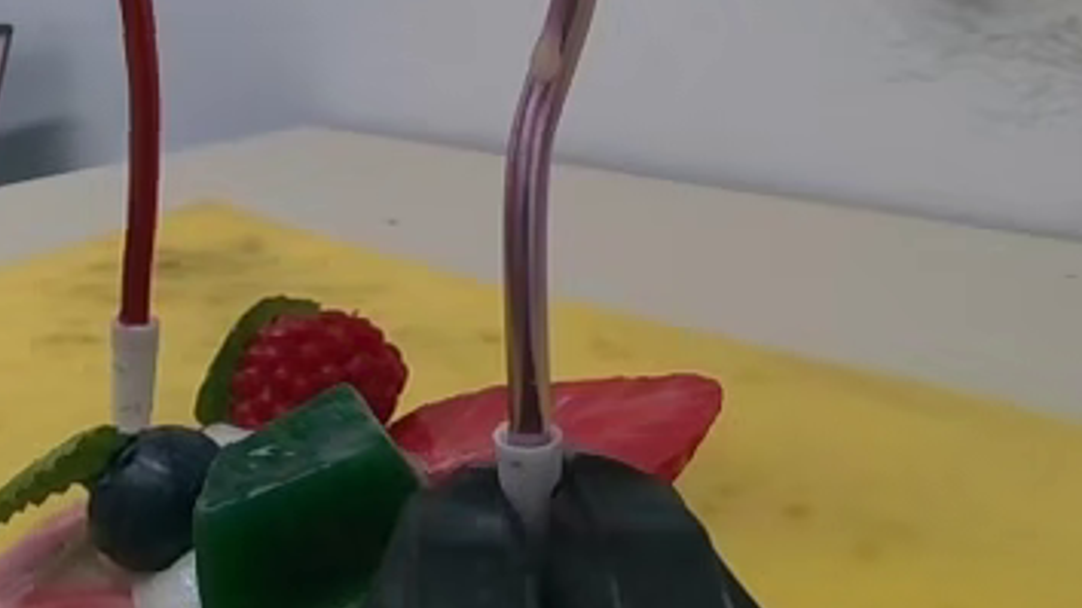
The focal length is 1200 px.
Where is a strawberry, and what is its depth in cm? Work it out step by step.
Location: (288, 352)
Edge pixels: (215, 362), (404, 362)
Size in the image = 404 - 215 = 189 px
True size ~ 2.2 cm
Depth = focal length * true size / size in the image = 1200 * 2.2 / 189 = 14.0 cm
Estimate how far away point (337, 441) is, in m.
0.110
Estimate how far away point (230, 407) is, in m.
0.138
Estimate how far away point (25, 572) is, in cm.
13.2
